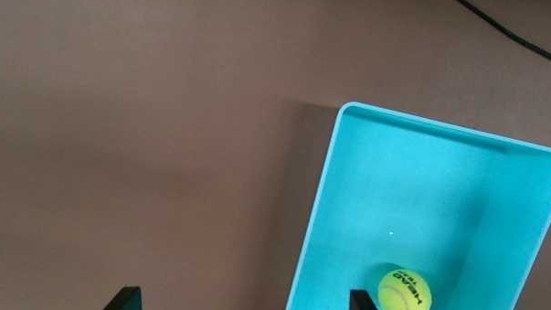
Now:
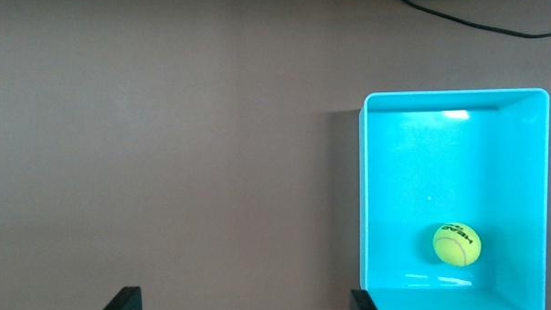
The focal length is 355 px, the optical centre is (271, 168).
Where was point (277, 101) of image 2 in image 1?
[240, 71]
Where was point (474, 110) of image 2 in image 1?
[477, 145]
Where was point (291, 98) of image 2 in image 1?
[259, 72]
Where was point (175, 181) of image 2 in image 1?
[98, 138]
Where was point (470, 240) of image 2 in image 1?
[419, 300]
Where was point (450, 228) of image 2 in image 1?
[402, 278]
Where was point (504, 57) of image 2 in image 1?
[537, 89]
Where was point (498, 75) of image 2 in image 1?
[521, 110]
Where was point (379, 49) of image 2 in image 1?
[385, 38]
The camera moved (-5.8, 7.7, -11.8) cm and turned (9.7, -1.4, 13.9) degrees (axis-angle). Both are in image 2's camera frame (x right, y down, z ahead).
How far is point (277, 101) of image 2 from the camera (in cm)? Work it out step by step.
Match in image 1: (240, 71)
Lens distortion: small
With the camera's turn undone = (240, 71) rotated by (-9.7, 1.4, -13.9) degrees = (235, 142)
Parallax in x = 235 − 277 = -42 px
Pixels from centre = 235 − 271 = -36 px
Depth = (focal length × move right − pixels from centre × move ahead) / parallax = (355 × (-5.8) − (-36) × (-11.8)) / (-42) = (-2059 − 424.8) / (-42) = -2483.8 / (-42) = 59.1 cm
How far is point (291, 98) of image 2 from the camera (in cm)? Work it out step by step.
Match in image 1: (259, 72)
Lens distortion: small
With the camera's turn undone = (259, 72) rotated by (-9.7, 1.4, -13.9) degrees = (253, 138)
Parallax in y = 138 − 98 = 40 px
Pixels from centre = 138 − 168 = -30 px
Depth = (focal length × move down − pixels from centre × move ahead) / parallax = (355 × 7.7 − (-30) × (-11.8)) / 40 = (2733.5 − 354) / 40 = 2379.5 / 40 = 59.5 cm
